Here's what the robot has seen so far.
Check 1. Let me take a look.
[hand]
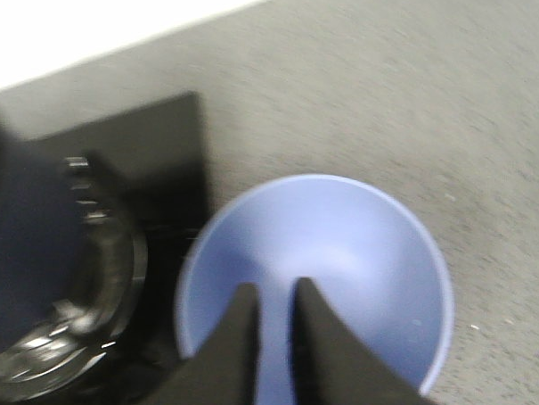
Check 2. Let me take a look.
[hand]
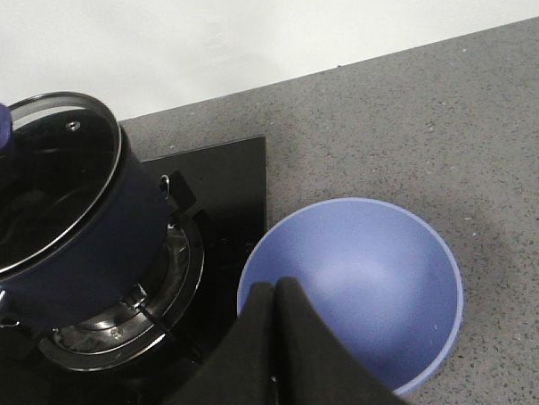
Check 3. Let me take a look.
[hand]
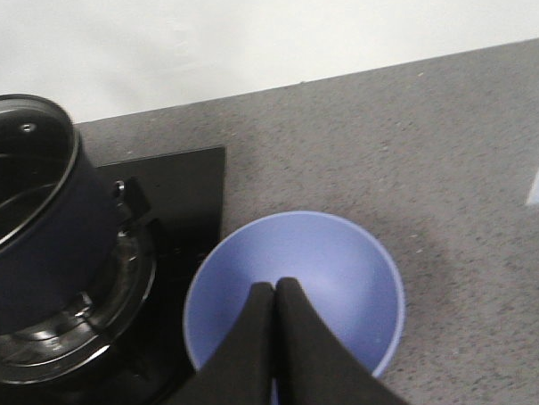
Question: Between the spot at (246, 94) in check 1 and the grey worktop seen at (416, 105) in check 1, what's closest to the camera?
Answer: The grey worktop seen at (416, 105) in check 1 is nearer the lens.

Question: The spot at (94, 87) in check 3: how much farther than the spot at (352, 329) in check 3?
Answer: My estimate is 8.9 inches.

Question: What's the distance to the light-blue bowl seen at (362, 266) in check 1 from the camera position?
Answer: Approximately 12.0 inches.

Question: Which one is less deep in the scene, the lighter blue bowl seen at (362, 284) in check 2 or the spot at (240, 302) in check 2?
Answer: The spot at (240, 302) in check 2 is closer.

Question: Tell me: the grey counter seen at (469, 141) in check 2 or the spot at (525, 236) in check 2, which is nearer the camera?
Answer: Pretty sure it's the spot at (525, 236) in check 2.

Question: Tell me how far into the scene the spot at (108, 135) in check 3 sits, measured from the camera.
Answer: I'd estimate 22.9 inches.

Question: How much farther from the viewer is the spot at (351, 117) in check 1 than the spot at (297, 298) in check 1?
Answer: That's about 11.0 inches.

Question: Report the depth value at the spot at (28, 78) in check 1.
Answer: 20.3 inches.

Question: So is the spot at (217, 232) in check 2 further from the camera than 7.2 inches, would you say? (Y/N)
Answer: Y.

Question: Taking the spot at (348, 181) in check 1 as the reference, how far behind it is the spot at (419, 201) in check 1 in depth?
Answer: Estimated 2.4 inches.

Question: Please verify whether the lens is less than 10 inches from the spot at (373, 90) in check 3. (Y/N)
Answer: N.

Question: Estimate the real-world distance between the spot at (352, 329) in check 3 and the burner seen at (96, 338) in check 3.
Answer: Around 8.5 inches, point to point.

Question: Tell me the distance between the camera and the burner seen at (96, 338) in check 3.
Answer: Close to 14.9 inches.

